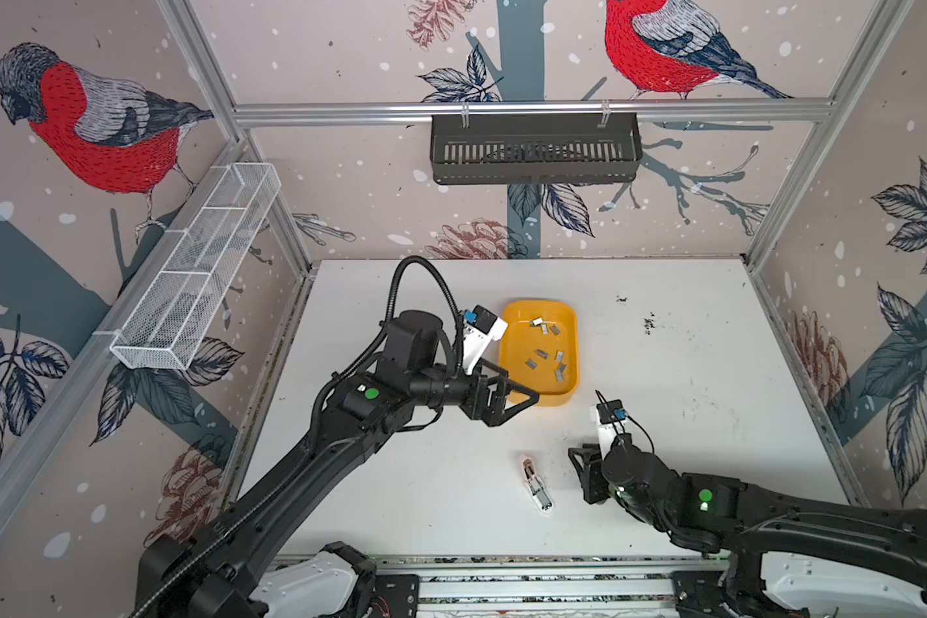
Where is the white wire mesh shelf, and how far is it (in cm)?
(161, 330), 71.0 cm
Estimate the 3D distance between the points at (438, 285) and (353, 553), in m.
0.41
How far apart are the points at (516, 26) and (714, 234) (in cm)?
71.1
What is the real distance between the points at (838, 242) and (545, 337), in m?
0.62
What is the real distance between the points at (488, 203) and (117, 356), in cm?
76.7
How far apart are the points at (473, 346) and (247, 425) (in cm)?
64.2
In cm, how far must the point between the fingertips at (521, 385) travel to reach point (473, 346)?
11.4
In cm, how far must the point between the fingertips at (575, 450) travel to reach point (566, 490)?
11.6
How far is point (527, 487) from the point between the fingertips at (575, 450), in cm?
12.6
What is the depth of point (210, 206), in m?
0.85
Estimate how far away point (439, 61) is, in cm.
89.9
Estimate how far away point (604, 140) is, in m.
0.96
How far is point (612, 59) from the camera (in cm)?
90.0
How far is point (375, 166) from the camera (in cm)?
107.0
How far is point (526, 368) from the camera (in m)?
1.03
